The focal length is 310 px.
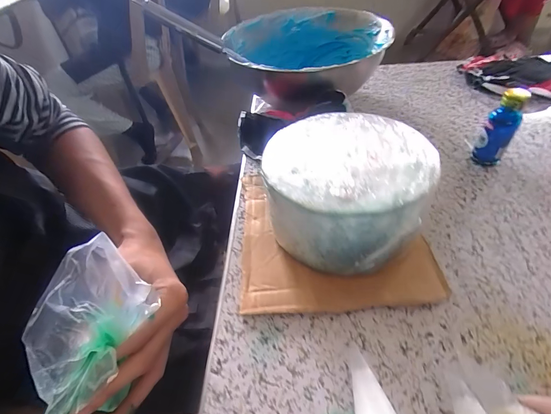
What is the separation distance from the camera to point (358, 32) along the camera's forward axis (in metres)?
0.496

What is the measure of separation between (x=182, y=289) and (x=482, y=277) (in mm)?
263

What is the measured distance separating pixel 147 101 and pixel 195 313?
1.422 metres

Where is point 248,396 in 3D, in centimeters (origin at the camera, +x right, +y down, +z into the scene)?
(-2.0, 13.7, 22.2)

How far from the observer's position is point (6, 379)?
13.01 inches

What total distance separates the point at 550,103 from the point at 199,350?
61.1cm

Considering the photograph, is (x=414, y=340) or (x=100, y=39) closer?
(x=414, y=340)

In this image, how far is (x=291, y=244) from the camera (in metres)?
0.278

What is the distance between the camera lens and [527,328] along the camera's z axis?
23.8cm

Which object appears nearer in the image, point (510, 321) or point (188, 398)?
point (510, 321)

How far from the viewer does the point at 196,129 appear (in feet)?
5.278

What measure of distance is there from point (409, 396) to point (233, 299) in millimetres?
153

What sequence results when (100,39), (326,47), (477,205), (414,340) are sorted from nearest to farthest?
(414,340), (477,205), (326,47), (100,39)

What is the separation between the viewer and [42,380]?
0.546 feet

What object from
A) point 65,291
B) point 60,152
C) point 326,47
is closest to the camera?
point 65,291

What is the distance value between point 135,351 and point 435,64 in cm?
62.6

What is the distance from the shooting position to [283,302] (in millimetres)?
261

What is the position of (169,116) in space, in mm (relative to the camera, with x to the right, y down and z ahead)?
(-546, -467, 1586)

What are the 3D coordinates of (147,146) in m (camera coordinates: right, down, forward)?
(-0.608, -0.289, 1.461)

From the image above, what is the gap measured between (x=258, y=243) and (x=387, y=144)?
15.2cm

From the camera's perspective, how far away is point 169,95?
1484mm

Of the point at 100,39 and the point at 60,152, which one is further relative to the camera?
the point at 100,39

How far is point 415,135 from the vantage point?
27.4 centimetres
